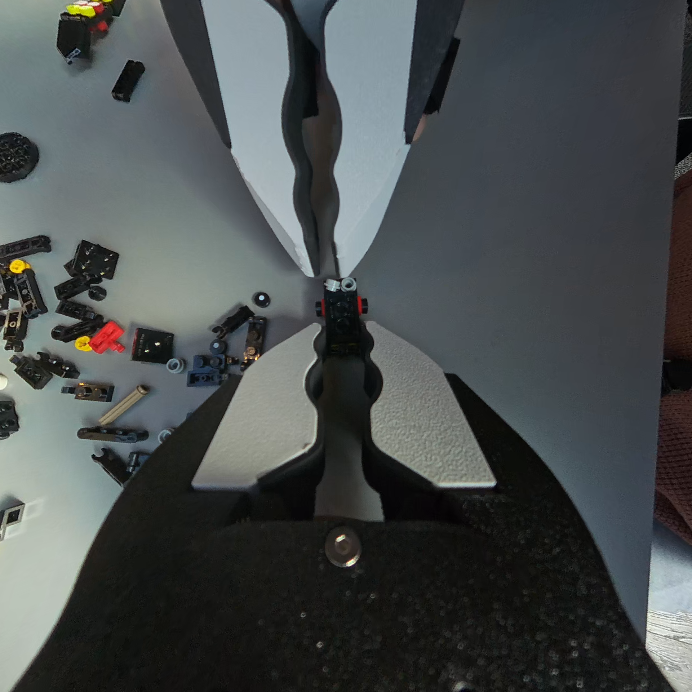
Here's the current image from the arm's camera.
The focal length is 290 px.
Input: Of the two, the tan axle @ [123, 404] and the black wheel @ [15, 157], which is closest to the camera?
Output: The tan axle is the nearer one.
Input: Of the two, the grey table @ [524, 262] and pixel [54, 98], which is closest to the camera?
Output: The grey table @ [524, 262] is the nearer one.
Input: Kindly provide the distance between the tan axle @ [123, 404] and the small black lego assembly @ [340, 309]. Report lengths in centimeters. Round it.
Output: Around 12 centimeters, point to point.
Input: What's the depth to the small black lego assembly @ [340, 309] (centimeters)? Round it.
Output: Maybe 14 centimeters.
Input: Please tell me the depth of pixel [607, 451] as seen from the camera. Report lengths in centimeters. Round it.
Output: 13 centimeters or so.
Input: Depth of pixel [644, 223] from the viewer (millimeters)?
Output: 155 millimeters or so.
